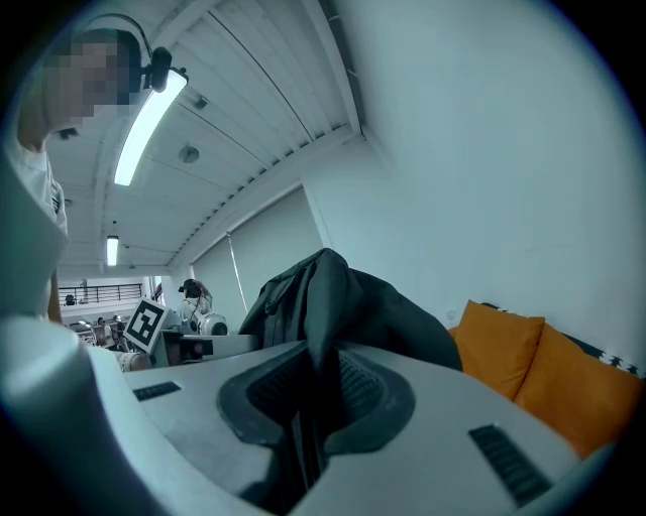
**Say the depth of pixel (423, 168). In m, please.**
Approximately 0.909 meters

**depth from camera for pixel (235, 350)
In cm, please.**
Approximately 15.7 centimeters

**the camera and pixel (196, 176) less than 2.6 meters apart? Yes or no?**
Yes

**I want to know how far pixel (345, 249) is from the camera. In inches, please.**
Approximately 64.5 inches

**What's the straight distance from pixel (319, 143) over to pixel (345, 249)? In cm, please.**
Approximately 140.5 centimeters

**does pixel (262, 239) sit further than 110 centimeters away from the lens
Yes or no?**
Yes

